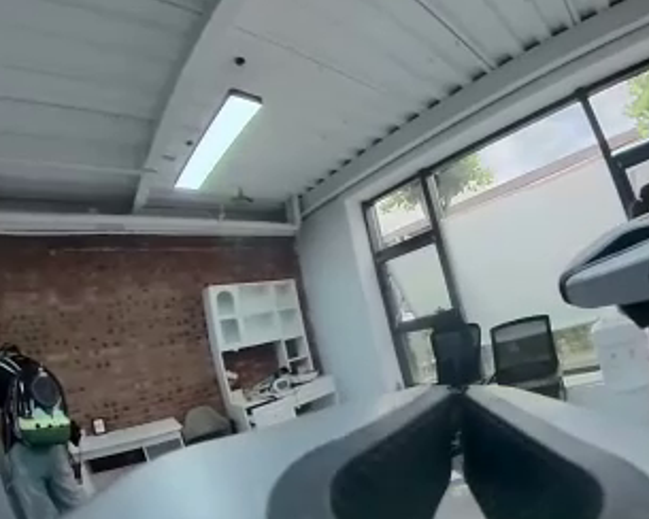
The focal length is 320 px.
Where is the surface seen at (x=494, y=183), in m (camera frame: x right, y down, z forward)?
(1.510, -0.692, 2.582)

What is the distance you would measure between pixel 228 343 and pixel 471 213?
9.149 ft

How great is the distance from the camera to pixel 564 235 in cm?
208.6

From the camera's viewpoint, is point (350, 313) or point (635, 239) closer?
point (635, 239)

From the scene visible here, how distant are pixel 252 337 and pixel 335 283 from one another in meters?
1.107

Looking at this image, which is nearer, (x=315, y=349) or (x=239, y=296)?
(x=239, y=296)

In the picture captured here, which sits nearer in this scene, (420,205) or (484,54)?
(484,54)

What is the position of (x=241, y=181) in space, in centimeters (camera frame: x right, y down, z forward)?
(-91.7, -81.5, 360.6)

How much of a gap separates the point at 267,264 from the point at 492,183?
2.925 meters

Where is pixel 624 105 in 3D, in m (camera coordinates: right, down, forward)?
(2.225, -1.225, 1.574)

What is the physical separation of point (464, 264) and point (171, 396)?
3220mm

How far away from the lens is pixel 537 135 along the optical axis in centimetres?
221.4

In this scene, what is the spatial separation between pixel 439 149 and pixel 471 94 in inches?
24.63

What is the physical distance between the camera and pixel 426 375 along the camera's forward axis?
3.359 m

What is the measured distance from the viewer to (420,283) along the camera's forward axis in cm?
335.6

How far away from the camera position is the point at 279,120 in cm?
261.2

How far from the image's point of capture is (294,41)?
1793 millimetres

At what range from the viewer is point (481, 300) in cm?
275.5

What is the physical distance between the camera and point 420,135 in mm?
2716

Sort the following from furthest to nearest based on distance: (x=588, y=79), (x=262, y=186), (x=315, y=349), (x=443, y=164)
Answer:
(x=315, y=349), (x=262, y=186), (x=443, y=164), (x=588, y=79)

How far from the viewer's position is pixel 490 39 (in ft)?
5.752

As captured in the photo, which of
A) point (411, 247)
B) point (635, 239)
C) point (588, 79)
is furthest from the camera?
point (411, 247)

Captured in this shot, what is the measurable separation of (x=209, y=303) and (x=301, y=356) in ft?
3.927
